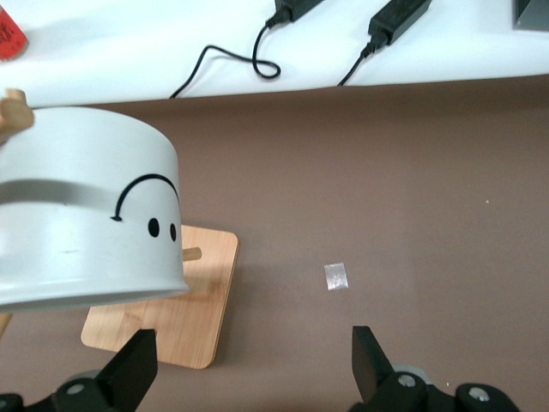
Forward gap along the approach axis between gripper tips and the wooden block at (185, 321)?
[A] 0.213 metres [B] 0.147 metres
[A]
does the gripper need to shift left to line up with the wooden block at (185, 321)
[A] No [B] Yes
[B]
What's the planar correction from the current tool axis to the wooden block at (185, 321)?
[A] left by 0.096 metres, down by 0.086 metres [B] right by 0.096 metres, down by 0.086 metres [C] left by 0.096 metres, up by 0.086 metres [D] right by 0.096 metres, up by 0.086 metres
[A]
